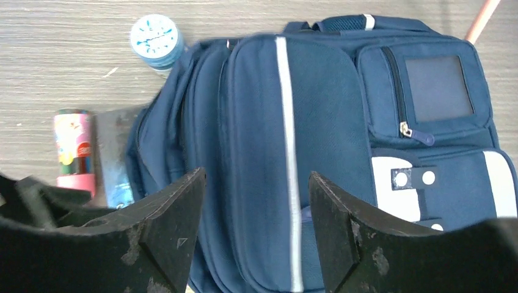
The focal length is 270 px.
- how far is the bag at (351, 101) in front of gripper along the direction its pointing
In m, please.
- 0.161 metres
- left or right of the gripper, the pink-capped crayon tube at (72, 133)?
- Left
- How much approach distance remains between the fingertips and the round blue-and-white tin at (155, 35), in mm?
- 248 millimetres
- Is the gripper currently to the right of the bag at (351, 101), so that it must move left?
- No
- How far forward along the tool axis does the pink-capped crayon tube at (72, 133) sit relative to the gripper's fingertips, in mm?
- 159 millimetres
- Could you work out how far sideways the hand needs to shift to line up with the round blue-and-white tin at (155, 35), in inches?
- 5.3 inches to the left
